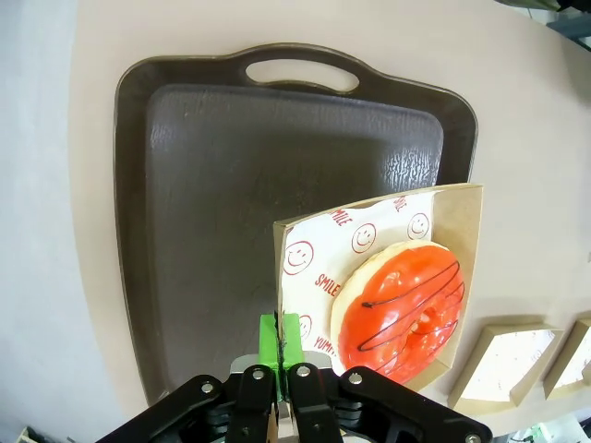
### how about the spot at pixel [115, 377], is it farther than 0.1 meters from the camera
yes

### Tell me the distance from the camera to the spot at pixel [56, 295].
0.318 meters

### Camera-to-spot at pixel [450, 60] range?
0.242 meters

### Determine the distance from the spot at pixel [380, 295] to the spot at pixel [450, 60].
0.219 meters

### Which has the larger depth value, the spot at pixel [380, 295] or the spot at pixel [245, 163]?
the spot at pixel [245, 163]

### Need depth of the spot at pixel [178, 320] from the camera.
0.322 meters

### Work out how far the spot at pixel [514, 59] is from the camera's viewpoint.
0.238 meters

### Measure the spot at pixel [56, 295] to the spot at pixel [245, 163], straight line.
0.273 meters

